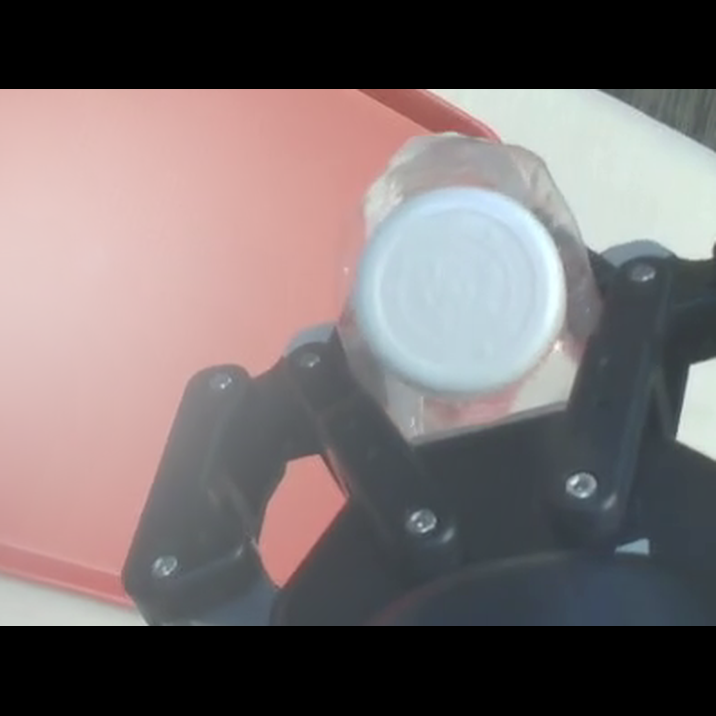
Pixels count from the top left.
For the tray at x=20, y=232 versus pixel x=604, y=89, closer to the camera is the tray at x=20, y=232.
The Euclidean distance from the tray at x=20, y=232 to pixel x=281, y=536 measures 0.168m.
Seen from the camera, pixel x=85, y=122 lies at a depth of 0.448m.
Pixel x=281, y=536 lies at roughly 0.481m from the camera.
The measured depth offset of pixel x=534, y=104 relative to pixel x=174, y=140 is 0.096m.
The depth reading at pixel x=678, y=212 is 0.606m.
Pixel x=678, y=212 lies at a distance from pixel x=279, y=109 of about 0.240m.
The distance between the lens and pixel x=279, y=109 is 0.490m.
